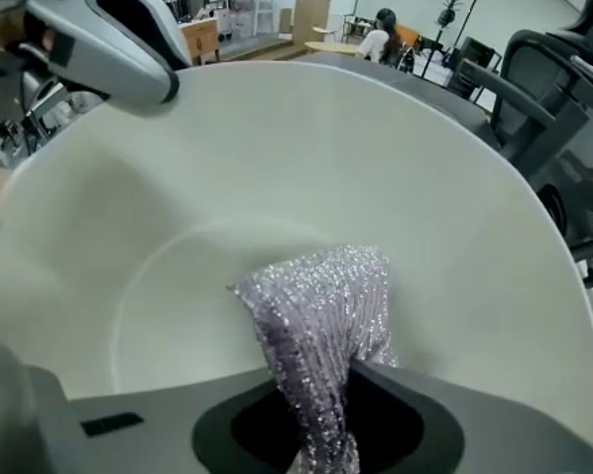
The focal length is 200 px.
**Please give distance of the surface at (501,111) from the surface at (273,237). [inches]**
Looks like 25.1 inches.

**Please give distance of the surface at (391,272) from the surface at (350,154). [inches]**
Looks like 3.0 inches.

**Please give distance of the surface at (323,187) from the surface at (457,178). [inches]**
Looks like 3.0 inches.

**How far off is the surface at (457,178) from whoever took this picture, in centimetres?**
It's roughly 8.1 centimetres from the lens.

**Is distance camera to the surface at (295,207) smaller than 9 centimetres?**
no

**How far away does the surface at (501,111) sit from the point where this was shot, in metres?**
Depth: 0.319 metres.

